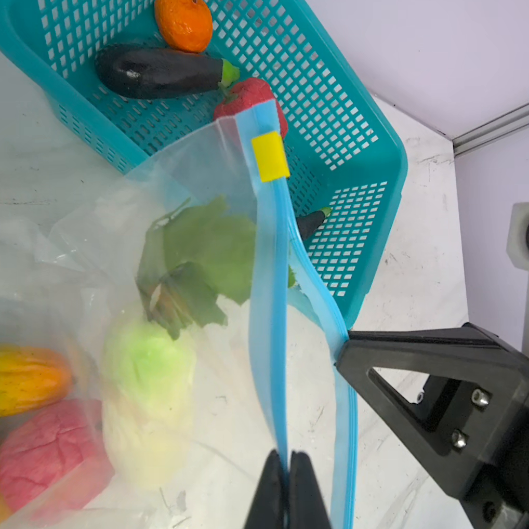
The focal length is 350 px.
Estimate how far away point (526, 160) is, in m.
0.685
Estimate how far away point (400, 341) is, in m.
0.180
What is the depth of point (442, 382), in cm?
18.2
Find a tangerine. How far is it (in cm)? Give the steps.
Position in the image: (184, 17)
Edge pixels: (158, 27), (209, 10)
Apparent size = sqrt((209 - 158)**2 + (27 - 10)**2) = 54 px
Actual size ~ 5.3 cm
Depth = focal length * actual size / apparent size = 350 * 5.3 / 54 = 34.4 cm
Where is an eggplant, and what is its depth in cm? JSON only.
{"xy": [156, 71], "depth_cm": 32.9}
